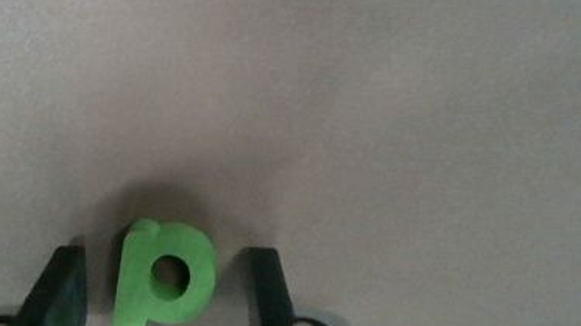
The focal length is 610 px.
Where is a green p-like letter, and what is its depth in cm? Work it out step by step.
Location: (144, 297)
Opposite edges: (118, 281), (213, 294)
Size in the image = √((213 − 118)² + (294 − 281)²) = 96 px
Actual size ≈ 2.3 cm
Depth = focal length × actual size / size in the image = 610 × 2.3 / 96 = 14.6 cm
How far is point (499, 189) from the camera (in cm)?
15.3
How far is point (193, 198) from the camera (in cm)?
15.5
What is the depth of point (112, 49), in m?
0.15
